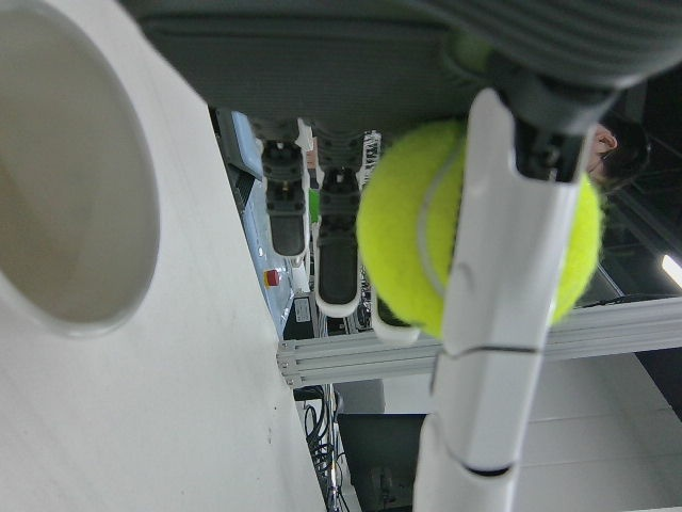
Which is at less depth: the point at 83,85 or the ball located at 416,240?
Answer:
The ball located at 416,240.
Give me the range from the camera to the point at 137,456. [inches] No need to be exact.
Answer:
12 in.
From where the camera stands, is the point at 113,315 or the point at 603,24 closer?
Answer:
The point at 603,24.
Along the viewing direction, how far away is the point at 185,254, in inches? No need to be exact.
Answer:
16 in.
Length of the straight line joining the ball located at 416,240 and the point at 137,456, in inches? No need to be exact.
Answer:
11 in.
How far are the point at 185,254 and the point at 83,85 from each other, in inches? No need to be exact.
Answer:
12 in.
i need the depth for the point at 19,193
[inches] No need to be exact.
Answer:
6 in.
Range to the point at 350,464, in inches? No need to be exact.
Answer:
41 in.
